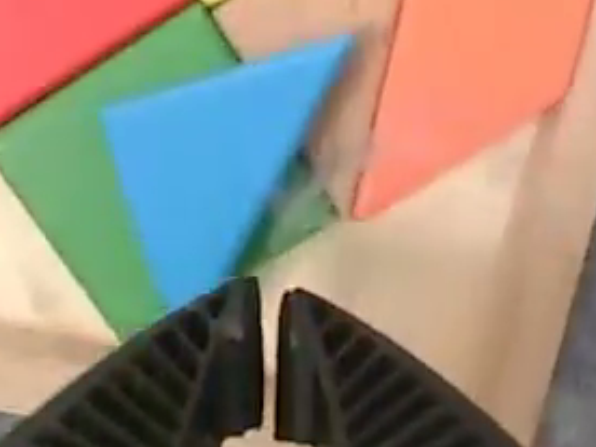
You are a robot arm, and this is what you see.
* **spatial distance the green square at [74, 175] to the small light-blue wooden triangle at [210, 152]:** 2 centimetres.
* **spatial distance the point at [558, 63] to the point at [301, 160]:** 4 centimetres.
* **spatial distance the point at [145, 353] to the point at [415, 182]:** 5 centimetres.
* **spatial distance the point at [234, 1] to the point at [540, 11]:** 4 centimetres.
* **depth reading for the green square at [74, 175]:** 14 centimetres.
